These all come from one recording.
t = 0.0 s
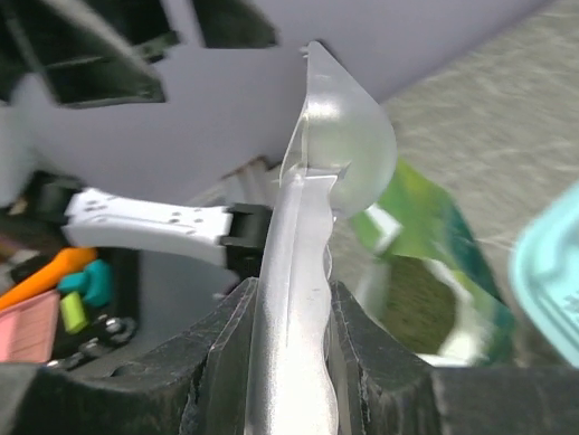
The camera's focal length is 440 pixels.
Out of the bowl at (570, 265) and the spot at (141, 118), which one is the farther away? The spot at (141, 118)
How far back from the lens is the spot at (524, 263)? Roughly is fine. About 16 inches
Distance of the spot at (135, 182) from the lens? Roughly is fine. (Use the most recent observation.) About 33 inches
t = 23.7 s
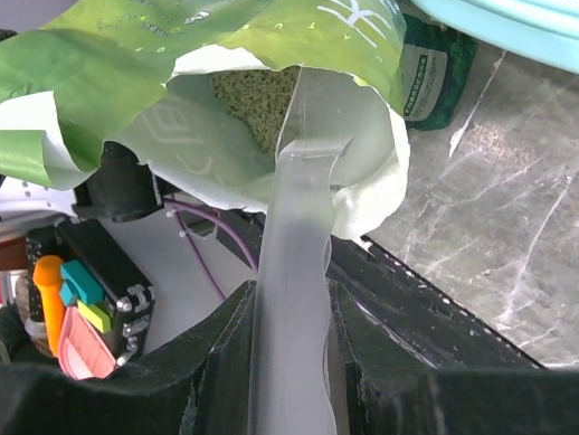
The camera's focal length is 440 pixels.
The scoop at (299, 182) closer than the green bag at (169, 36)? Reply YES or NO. YES
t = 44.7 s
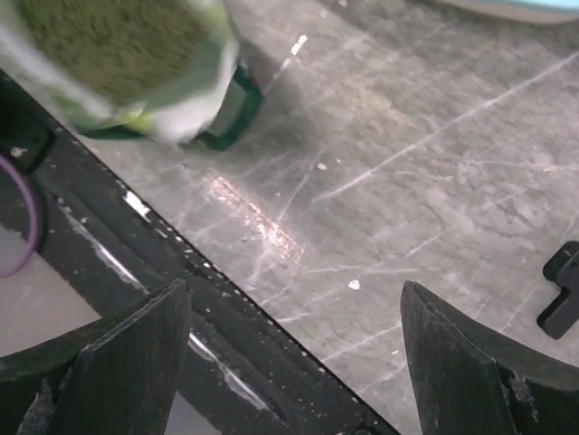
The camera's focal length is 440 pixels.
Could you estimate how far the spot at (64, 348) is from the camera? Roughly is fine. About 3 inches
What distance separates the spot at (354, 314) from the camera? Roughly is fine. About 15 inches
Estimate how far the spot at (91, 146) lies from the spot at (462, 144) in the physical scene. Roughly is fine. About 14 inches
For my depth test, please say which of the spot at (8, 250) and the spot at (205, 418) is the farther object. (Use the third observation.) The spot at (8, 250)
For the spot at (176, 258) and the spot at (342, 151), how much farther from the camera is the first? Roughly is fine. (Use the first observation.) About 25 inches
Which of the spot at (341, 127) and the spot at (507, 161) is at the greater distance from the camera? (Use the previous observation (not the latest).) The spot at (507, 161)
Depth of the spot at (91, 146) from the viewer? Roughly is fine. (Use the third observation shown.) About 18 inches
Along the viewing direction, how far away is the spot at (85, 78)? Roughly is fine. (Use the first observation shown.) About 10 inches
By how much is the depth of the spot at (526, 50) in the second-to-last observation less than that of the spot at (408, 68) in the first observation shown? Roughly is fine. 25 inches
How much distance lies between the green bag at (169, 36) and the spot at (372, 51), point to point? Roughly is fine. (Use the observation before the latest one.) About 3 inches
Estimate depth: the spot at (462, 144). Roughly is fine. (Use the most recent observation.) About 14 inches
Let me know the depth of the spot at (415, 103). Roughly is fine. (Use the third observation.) About 14 inches
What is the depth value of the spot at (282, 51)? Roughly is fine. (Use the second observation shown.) About 6 inches
